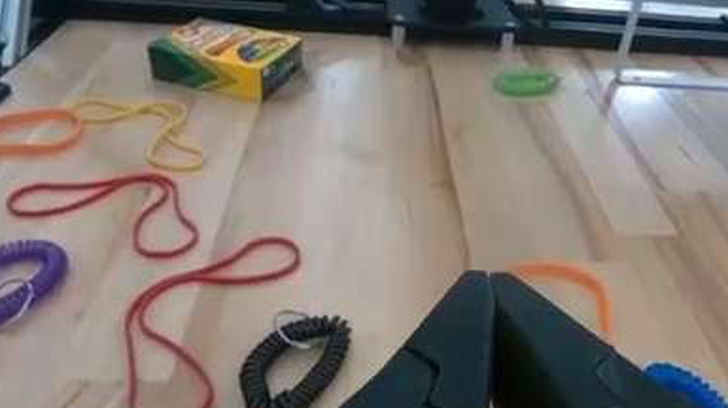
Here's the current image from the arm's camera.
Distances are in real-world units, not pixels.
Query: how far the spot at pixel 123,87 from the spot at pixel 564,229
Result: ~34.7cm
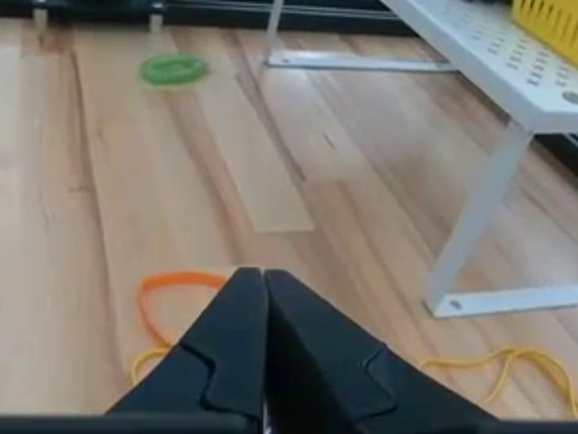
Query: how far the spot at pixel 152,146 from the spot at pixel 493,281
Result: ~24.1cm
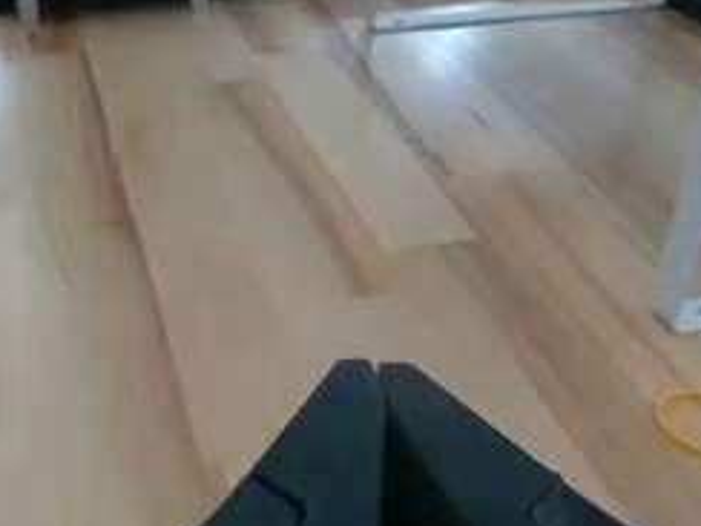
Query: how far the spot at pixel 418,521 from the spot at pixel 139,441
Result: ~22.0cm
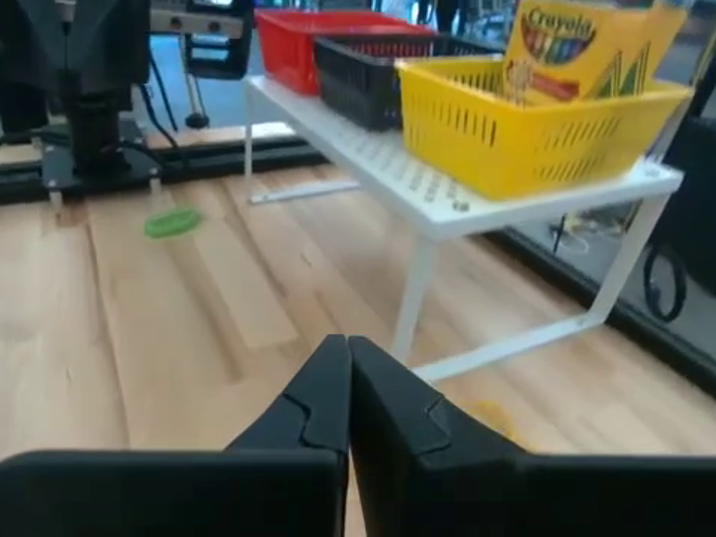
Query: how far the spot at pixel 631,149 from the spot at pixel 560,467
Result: ~34.4cm
